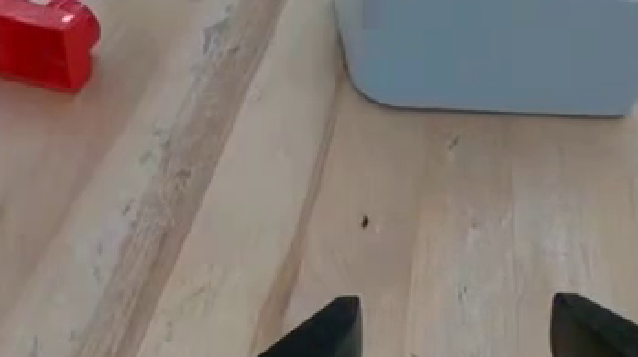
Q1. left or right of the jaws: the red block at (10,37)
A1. Left

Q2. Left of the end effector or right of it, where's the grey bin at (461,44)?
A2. Right

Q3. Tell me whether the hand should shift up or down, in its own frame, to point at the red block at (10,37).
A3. Up

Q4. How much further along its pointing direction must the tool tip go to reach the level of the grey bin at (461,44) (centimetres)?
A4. 20.3 centimetres

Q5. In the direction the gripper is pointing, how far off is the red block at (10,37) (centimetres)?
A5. 17.2 centimetres

